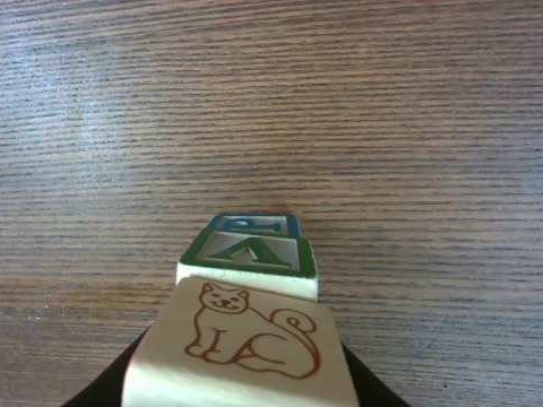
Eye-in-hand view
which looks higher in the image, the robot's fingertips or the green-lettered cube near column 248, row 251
the green-lettered cube near column 248, row 251
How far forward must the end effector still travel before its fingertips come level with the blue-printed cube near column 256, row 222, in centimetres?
3.7 centimetres
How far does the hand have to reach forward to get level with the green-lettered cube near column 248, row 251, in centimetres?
1.0 centimetres
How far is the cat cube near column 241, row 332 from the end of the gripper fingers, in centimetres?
3.0 centimetres
